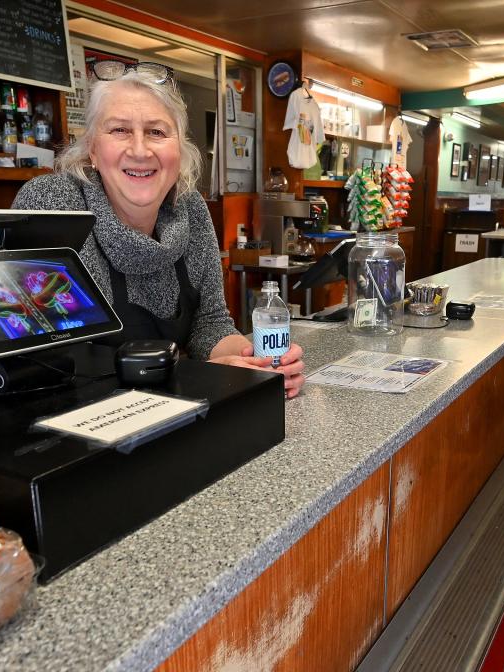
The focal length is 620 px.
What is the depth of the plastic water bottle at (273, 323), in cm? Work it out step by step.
Endpoints: (272, 280), (272, 365)
Physical size ≈ 16.6 cm
Size in the image = 365 - 280 = 85 px
Distance = focal length * physical size / size in the image = 620 * 16.6 / 85 = 121.1 cm
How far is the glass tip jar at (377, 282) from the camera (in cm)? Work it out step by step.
Endpoints: (377, 232), (377, 335)
Physical size ≈ 33.2 cm
Size in the image = 335 - 232 = 103 px
Distance = focal length * physical size / size in the image = 620 * 33.2 / 103 = 199.8 cm
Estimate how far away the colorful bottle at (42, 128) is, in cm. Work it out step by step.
Endpoints: (42, 114), (42, 147)
Physical size ≈ 18.5 cm
Size in the image = 147 - 114 = 33 px
Distance = focal length * physical size / size in the image = 620 * 18.5 / 33 = 347.6 cm
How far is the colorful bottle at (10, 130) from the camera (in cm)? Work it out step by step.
Endpoints: (10, 110), (10, 154)
Physical size ≈ 23.7 cm
Size in the image = 154 - 110 = 44 px
Distance = focal length * physical size / size in the image = 620 * 23.7 / 44 = 334.0 cm
